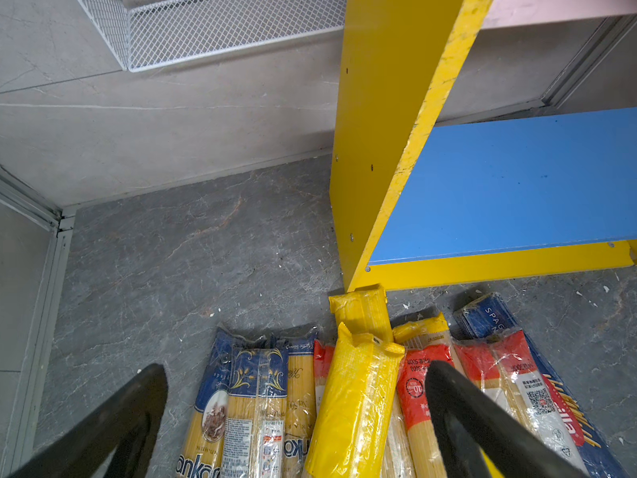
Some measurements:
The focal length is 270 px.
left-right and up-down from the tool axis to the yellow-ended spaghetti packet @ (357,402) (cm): right by 7.5, then down by 23.3
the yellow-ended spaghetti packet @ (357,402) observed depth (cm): 32.1
